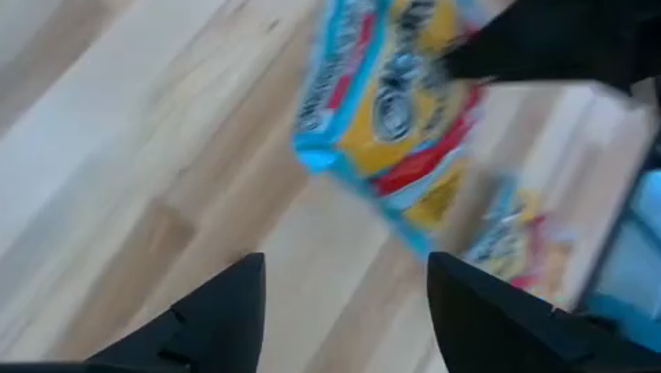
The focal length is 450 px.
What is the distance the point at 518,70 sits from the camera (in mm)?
209

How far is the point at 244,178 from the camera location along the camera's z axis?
33.3 cm

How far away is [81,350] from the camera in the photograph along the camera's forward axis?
27.7cm

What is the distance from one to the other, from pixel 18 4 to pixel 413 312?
37.3cm

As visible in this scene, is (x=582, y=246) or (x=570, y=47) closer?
(x=570, y=47)

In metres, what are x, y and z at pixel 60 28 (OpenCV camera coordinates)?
(-0.175, -0.102, 0.280)

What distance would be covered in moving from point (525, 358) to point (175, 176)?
280mm

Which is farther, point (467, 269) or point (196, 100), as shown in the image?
point (196, 100)

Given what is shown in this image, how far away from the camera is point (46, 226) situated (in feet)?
0.890

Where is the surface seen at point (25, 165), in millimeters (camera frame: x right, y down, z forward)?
(-190, -13, 268)

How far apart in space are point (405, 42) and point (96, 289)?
24.1cm

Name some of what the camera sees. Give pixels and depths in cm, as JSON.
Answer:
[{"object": "held packet", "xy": [391, 94], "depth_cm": 20.7}]

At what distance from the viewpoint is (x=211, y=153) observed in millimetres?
322

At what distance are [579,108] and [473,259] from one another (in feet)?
0.796

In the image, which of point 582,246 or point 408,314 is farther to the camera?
point 582,246

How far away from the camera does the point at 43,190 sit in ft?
0.891

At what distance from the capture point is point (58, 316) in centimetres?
27.2

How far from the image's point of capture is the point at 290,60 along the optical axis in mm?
354
